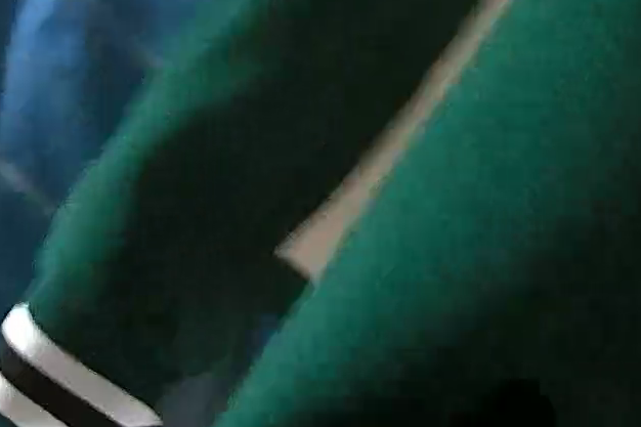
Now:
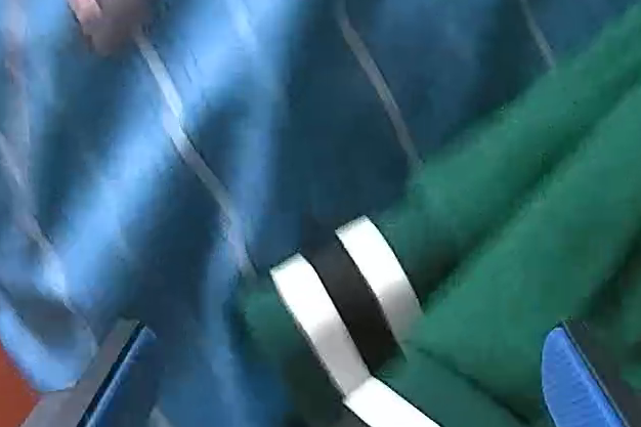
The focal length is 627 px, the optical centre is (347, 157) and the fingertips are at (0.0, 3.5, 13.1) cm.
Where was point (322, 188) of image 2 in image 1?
[4, 275]
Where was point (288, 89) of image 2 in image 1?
out of view
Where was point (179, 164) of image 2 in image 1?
out of view
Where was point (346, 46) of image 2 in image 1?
out of view
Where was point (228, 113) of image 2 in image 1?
out of view
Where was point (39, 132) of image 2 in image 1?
out of view
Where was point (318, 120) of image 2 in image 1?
out of view
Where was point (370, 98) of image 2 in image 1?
[5, 189]
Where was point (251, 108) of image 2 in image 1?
out of view
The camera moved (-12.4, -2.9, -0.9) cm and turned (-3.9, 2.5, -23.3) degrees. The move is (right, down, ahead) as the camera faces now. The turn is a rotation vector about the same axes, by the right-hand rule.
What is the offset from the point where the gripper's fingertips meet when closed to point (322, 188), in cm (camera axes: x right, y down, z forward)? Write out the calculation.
Match in image 1: (4, 275)
Lens distortion: too large to triangulate
Estimated depth ~ 19.8 cm
Right of the camera = (x - centre x) * depth / focal length = (322 - 347) * 19.8 / 627 = -0.8 cm
Down from the camera = (y - centre y) * depth / focal length = (188 - 157) * 19.8 / 627 = 1.0 cm
From the fingertips = (right, down, depth) - fingertips = (-0.8, 1.0, 19.8) - (0.0, 3.5, 13.1) = (-0.8, -2.5, 6.7) cm
Between the fingers? no
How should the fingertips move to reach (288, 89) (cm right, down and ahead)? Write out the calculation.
Match in image 1: out of view, so can't triangulate
Estimated depth ~ 19.5 cm
Right of the camera = (x - centre x) * depth / focal length = (288 - 347) * 19.5 / 627 = -1.8 cm
Down from the camera = (y - centre y) * depth / focal length = (89 - 157) * 19.5 / 627 = -2.1 cm
From the fingertips = (right, down, depth) - fingertips = (-1.8, -2.1, 19.5) - (0.0, 3.5, 13.1) = (-1.8, -5.6, 6.4) cm
Between the fingers? no
